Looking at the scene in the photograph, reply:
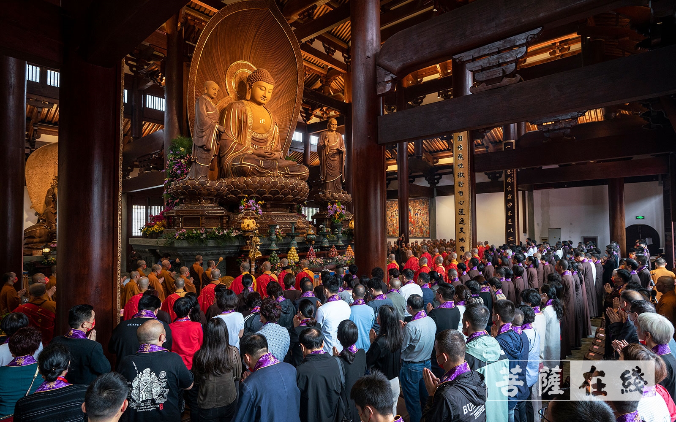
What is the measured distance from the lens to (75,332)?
2.55 metres

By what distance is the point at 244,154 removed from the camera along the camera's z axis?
9.80 m

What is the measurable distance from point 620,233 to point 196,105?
15.7 metres

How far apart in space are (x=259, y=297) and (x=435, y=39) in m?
4.15

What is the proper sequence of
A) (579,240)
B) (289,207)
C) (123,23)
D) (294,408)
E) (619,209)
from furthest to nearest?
(579,240) > (619,209) > (289,207) > (123,23) > (294,408)

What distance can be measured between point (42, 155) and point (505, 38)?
11999 millimetres

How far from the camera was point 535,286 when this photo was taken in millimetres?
6539

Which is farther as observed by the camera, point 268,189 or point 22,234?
point 268,189

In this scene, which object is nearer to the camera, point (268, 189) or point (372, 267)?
point (372, 267)

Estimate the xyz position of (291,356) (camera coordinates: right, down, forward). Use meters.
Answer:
(-0.42, 1.30, 3.33)

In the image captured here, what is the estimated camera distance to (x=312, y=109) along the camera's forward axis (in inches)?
589

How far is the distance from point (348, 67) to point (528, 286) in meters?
10.3

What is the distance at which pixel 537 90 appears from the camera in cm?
442

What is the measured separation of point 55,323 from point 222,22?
8584 mm

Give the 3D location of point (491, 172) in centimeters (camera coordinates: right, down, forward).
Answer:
(763, -190, 1858)

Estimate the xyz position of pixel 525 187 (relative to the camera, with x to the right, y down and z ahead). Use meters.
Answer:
(9.24, -1.17, 18.41)

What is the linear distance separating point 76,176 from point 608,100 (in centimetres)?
545

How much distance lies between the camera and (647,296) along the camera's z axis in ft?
11.2

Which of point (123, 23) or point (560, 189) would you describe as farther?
point (560, 189)

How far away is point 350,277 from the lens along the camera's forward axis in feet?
14.7

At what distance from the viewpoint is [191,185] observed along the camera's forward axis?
8.77 m

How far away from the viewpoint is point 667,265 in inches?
445

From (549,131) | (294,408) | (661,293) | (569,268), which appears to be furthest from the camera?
(549,131)
